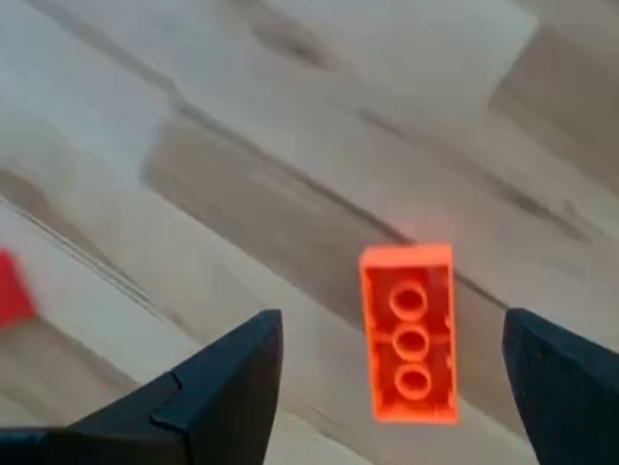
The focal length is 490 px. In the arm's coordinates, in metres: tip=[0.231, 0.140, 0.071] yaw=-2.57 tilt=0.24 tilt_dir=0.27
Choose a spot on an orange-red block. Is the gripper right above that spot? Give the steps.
Orange-red block: at (409, 332)
Going straight down, the gripper lands at: (421, 263)
Gap right in the picture ≈ -0.003 m
Gap up in the picture ≈ -0.024 m
Picture right, in the arm's axes = (cos(yaw), sin(yaw)) = (cos(-2.57), sin(-2.57)) = (-0.841, -0.541)
Picture up, in the arm's axes = (-sin(yaw), cos(yaw)) = (0.541, -0.841)
Move = gap right × picture right + gap up × picture up = -0.003 × (-0.841, -0.541) + (-0.024) × (0.541, -0.841) = (-0.010, 0.022) m
Goal = tip + move = (0.231, 0.140) + (-0.010, 0.022) = (0.221, 0.162) m
Length of the move = √((-0.010)² + 0.022²) = 0.024 m
Lined up (within 0.02 m)? 0.024 ≥ 0.02, so no
